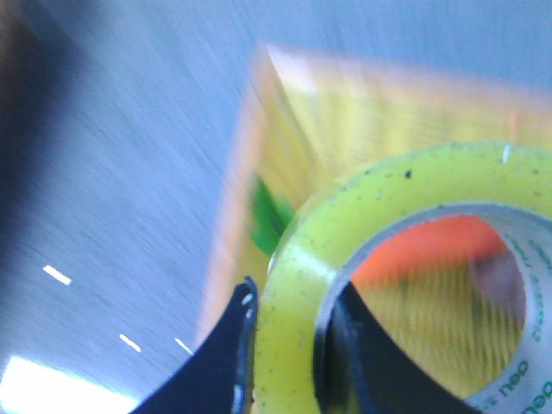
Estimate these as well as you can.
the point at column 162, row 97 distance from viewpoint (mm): 365
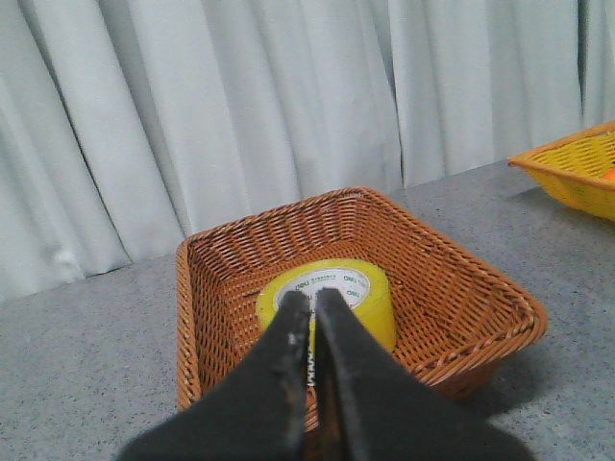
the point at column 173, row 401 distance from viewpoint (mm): 395
